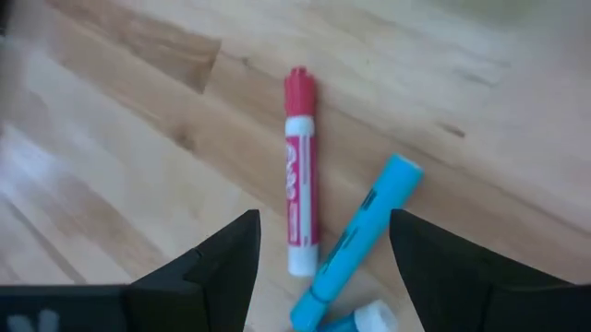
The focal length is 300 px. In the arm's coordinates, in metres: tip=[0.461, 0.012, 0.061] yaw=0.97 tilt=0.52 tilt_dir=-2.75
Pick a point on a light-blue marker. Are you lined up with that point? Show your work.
Light-blue marker: at (401, 175)
Spot straight below the gripper: (366, 190)
Offset right in the image ≈ 0.020 m
Offset up in the image ≈ 0.011 m
Image right, in the arm's axes = (cos(yaw), sin(yaw)) = (cos(0.97), sin(0.97)) = (0.565, 0.825)
Image up, in the arm's axes = (-sin(yaw), cos(yaw)) = (-0.825, 0.565)
Move = offset right × image right + offset up × image up = 0.020 × (0.565, 0.825) + 0.011 × (-0.825, 0.565) = (0.002, 0.023) m
Goal = tip + move = (0.461, 0.012) + (0.002, 0.023) = (0.463, 0.035) m
Distance to move = √(0.002² + 0.023²) = 0.023 m
Lined up (within 0.02 m)? 0.023 ≥ 0.02, so no
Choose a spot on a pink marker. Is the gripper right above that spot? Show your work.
Pink marker: at (300, 87)
Spot straight below the gripper: (366, 190)
Offset right in the image ≈ -0.037 m
Offset up in the image ≈ 0.059 m
Image right, in the arm's axes = (cos(yaw), sin(yaw)) = (cos(0.97), sin(0.97)) = (0.565, 0.825)
Image up, in the arm's axes = (-sin(yaw), cos(yaw)) = (-0.825, 0.565)
Move = offset right × image right + offset up × image up = -0.037 × (0.565, 0.825) + 0.059 × (-0.825, 0.565) = (-0.070, 0.003) m
Goal = tip + move = (0.461, 0.012) + (-0.070, 0.003) = (0.391, 0.015) m
Distance to move = √((-0.070)² + 0.003²) = 0.070 m
Lined up (within 0.02 m)? 0.070 ≥ 0.02, so no
